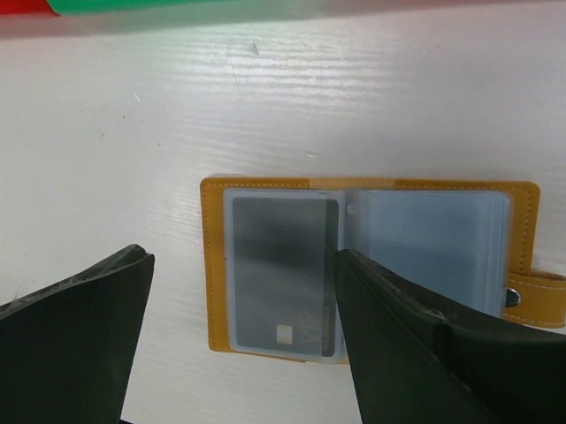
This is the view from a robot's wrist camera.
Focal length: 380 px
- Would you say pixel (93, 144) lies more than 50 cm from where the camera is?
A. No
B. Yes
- A
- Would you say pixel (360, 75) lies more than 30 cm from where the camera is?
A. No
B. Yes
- A
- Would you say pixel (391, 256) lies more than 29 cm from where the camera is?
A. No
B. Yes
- A
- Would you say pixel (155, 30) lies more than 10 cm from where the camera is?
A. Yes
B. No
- A
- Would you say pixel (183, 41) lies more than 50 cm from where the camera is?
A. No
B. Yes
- A
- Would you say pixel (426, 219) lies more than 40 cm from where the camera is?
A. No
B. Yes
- A
